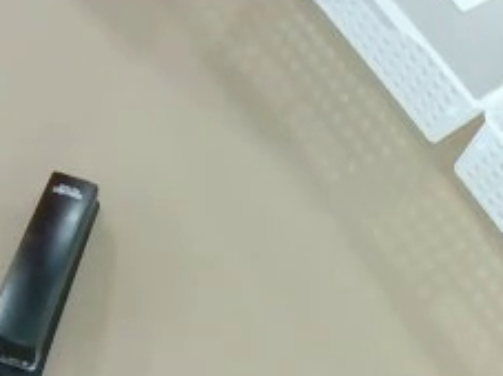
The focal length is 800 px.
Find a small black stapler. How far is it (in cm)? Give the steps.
Location: (40, 279)
Edge pixels: (7, 269), (70, 291)
Size in the image = sqrt((70 - 7)^2 + (291 - 269)^2) = 67 px
Actual size: about 3.6 cm
Distance from the camera = focal length * actual size / size in the image = 800 * 3.6 / 67 = 43.0 cm
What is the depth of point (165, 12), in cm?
55.1
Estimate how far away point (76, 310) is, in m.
0.452
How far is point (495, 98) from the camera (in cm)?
49.2
